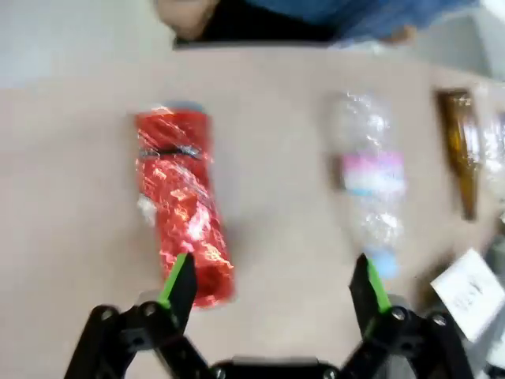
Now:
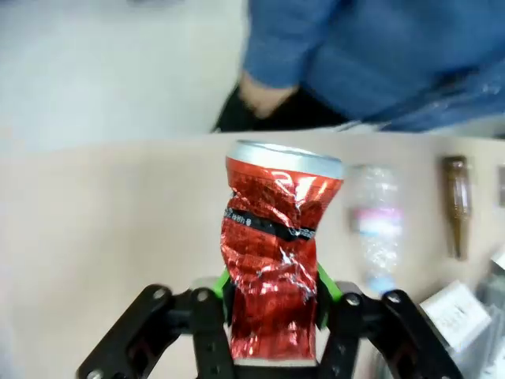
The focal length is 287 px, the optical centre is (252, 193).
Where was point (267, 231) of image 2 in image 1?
moved
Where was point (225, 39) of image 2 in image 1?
out of view
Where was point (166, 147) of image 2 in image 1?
[56, 89]
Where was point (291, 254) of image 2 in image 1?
moved
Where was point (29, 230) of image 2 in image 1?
out of view
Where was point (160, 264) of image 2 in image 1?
[64, 255]
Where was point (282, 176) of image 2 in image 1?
moved
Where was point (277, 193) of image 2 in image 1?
moved
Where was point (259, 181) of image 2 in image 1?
moved
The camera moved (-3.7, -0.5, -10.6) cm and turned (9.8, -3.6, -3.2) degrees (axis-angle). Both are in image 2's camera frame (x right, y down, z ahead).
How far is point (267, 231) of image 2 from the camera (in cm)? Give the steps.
In image 1: it moved, so can't triangulate
Depth by eye ~ 11.2 cm
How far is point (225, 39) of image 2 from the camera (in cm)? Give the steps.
In image 1: out of view, so can't triangulate
Depth by eye ~ 126.8 cm
